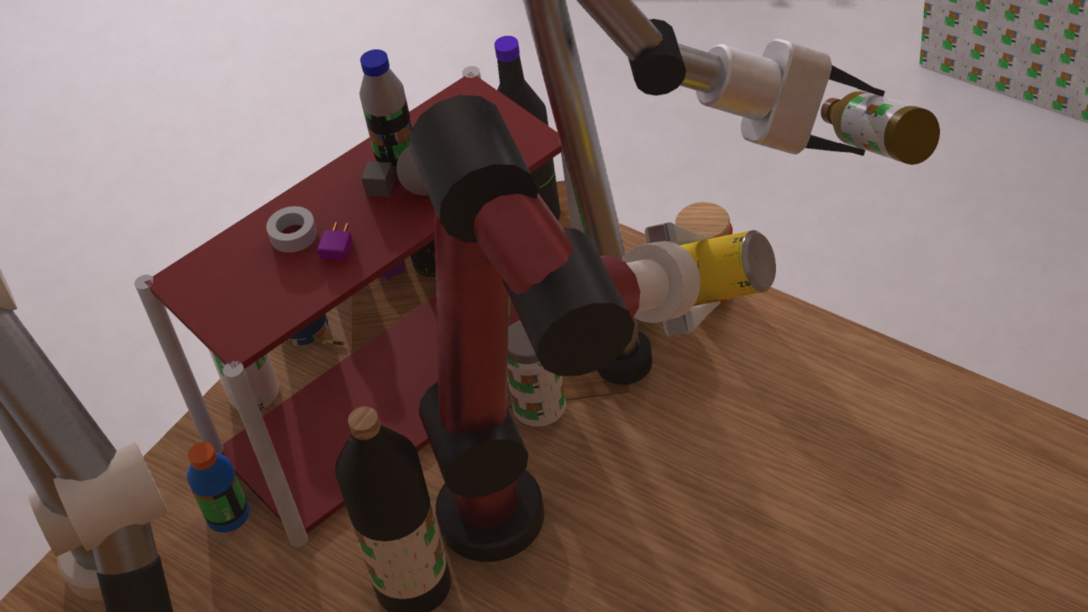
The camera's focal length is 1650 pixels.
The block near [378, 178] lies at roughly 1.8 metres from the camera.
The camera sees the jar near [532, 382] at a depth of 1.9 metres.
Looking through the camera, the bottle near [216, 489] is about 1.9 metres away.
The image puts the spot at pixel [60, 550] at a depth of 1.8 metres.
